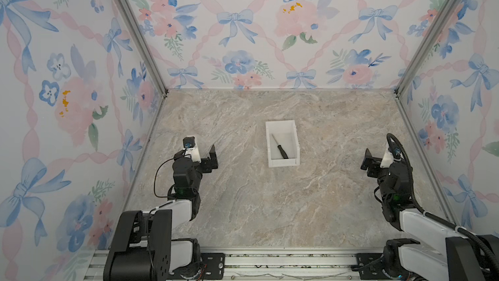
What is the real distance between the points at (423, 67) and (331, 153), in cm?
57.0
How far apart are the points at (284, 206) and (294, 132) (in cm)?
27.9
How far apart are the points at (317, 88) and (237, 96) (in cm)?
40.7
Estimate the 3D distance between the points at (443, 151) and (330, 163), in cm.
43.8
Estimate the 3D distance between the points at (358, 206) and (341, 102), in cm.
49.2
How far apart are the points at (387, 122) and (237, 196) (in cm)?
72.9
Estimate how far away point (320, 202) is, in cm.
88.4
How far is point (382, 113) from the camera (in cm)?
113.6
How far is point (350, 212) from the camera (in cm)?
86.3
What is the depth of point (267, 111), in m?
1.14
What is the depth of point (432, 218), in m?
0.56
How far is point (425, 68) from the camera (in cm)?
107.4
